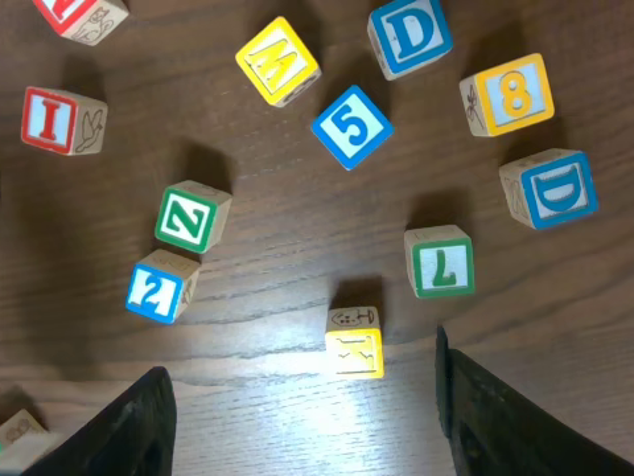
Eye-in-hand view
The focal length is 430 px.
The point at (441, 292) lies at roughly 223 millimeters from the camera.
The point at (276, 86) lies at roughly 206 millimeters from the camera.
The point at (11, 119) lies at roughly 248 millimeters from the camera.
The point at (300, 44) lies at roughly 200 millimeters from the camera.
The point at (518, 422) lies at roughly 66 millimeters from the camera.
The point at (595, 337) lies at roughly 257 millimeters from the camera.
